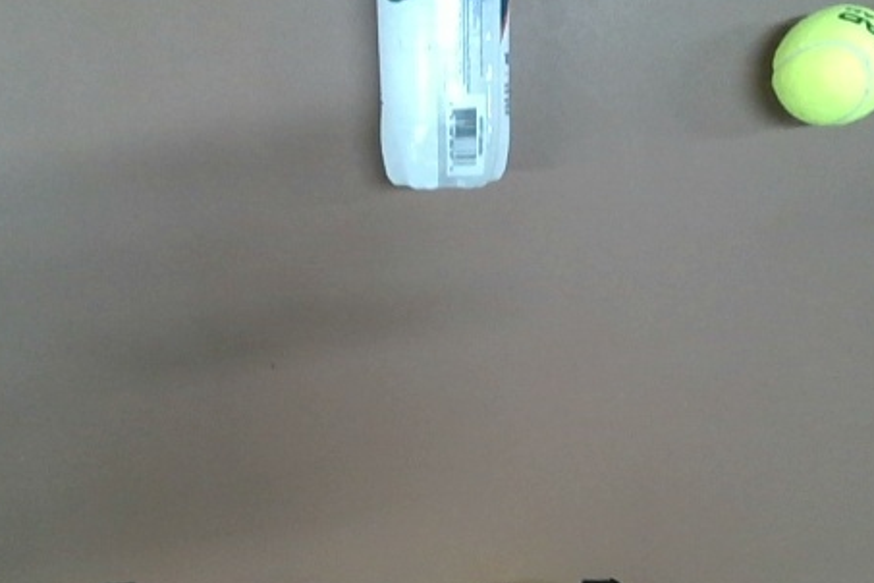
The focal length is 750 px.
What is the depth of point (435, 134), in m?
0.414
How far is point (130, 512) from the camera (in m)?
0.569
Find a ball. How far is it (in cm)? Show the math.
Position in the image: (838, 62)
Opposite edges: (807, 18), (869, 112)
Span in the image = √((869 - 807)² + (112 - 18)²) = 113 px
Real span ≈ 6.4 cm
Distance = focal length · real span / span in the image = 750 · 6.4 / 113 = 42.5 cm
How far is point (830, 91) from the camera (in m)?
0.422
